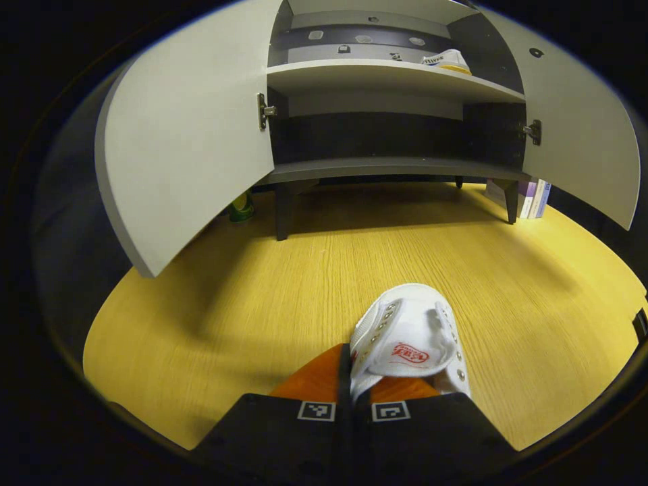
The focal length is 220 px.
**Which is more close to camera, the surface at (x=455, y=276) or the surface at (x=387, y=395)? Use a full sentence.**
In the depth comparison of the surface at (x=455, y=276) and the surface at (x=387, y=395), the closer one is the surface at (x=387, y=395).

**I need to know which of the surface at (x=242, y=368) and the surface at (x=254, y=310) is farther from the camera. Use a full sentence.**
When the surface at (x=242, y=368) and the surface at (x=254, y=310) are compared by camera distance, the farther is the surface at (x=254, y=310).

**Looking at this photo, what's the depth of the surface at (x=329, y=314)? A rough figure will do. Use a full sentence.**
From the viewpoint of this photo, the surface at (x=329, y=314) is 9 in away.

